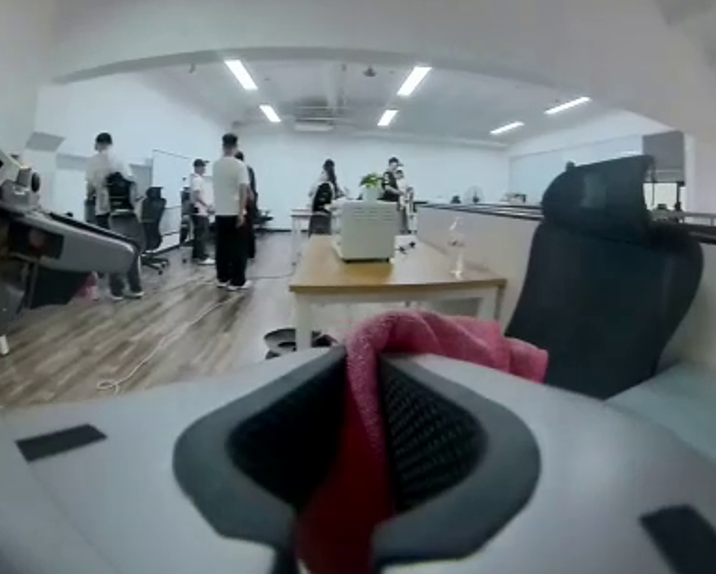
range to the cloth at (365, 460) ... 4.3 in
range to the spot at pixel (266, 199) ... 198.2 in
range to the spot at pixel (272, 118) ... 171.0 in
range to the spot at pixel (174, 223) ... 152.8 in
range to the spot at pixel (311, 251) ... 58.0 in
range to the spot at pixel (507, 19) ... 60.4 in
